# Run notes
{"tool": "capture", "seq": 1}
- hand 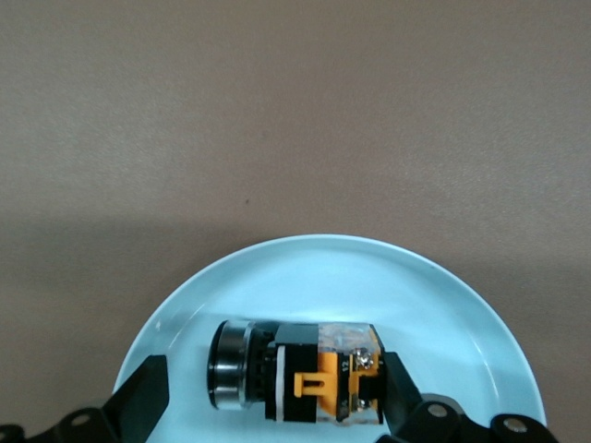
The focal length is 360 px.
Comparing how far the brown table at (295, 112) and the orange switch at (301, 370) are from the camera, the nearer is the orange switch.
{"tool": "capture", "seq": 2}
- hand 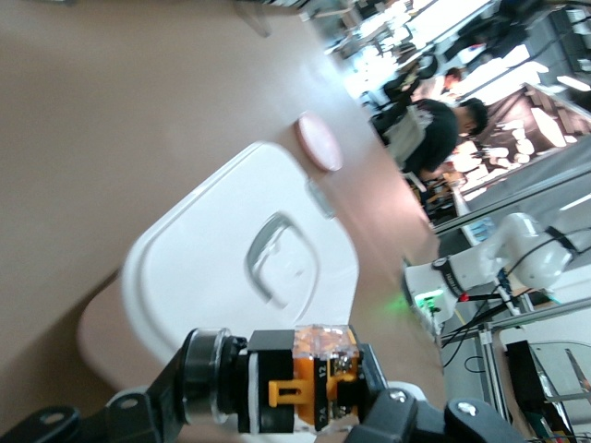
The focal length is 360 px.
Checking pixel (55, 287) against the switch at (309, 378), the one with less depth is the switch at (309, 378).
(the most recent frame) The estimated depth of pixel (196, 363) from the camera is 127 mm.
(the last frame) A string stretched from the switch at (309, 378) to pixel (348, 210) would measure 908 mm.
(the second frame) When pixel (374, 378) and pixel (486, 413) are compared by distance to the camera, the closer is pixel (486, 413).
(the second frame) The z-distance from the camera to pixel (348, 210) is 1015 mm.
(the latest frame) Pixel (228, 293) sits 311 mm from the camera.
